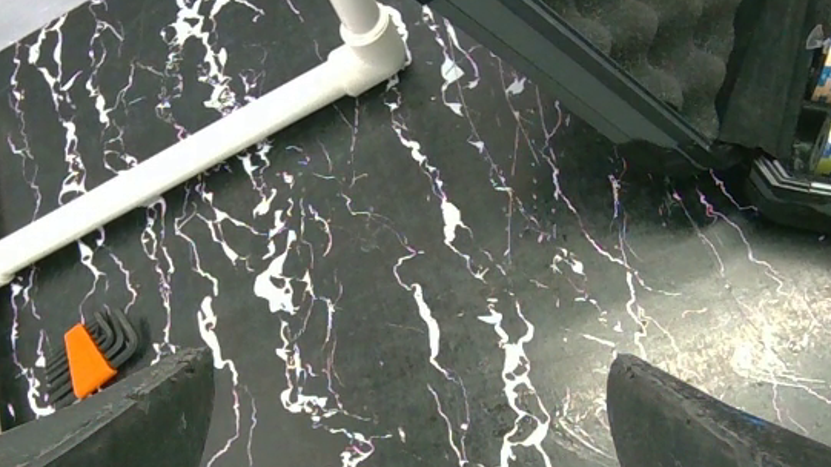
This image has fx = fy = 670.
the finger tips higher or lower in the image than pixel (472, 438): Higher
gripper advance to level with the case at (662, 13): 21.9 centimeters
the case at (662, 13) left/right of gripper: Right
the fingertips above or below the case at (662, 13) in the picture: Below
